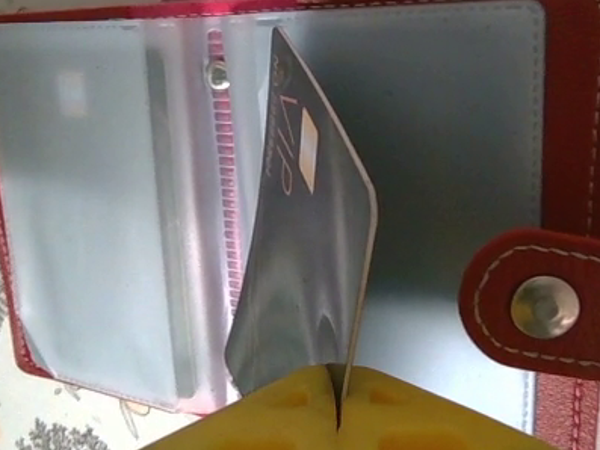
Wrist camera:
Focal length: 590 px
Prompt: Which is farther from the spot the photo was taken from, the dark credit card at <303, 248> or point <348, 218>?
Response: the dark credit card at <303, 248>

Prompt: Determine whether point <216, 109> is located at a distance greater than 8 cm from the camera. Answer yes or no.
Response: yes

Prompt: If I'm looking through this camera, how far away is the red card holder at <590, 112>? Round it.
Response: 9 cm

Prompt: Need the farther of point <65, 141> and point <363, 36> from the camera.
Response: point <65, 141>

Prompt: Depth ordering question: point <309, 269> in front of point <73, 400> relative to the camera? Answer yes or no.
Response: yes

Prompt: Estimate the camera's range to point <423, 18>. Round it.
Response: 10 cm

